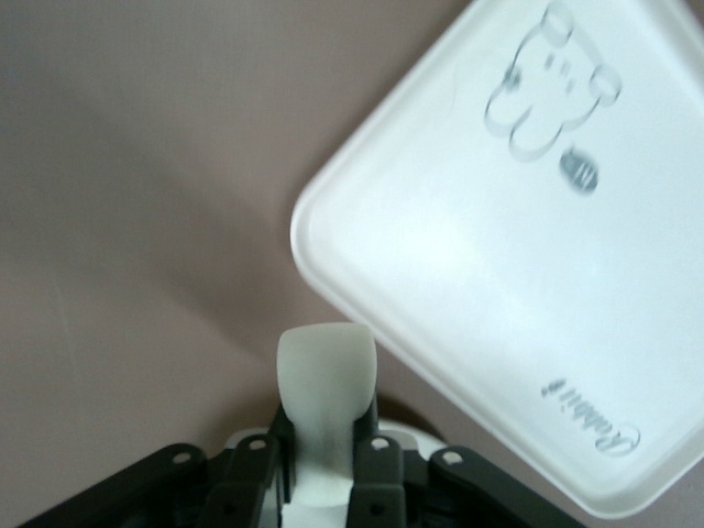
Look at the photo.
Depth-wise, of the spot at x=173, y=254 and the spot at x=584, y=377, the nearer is the spot at x=173, y=254.
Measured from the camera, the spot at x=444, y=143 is 213 mm away.
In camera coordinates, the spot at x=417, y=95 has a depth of 206 mm.
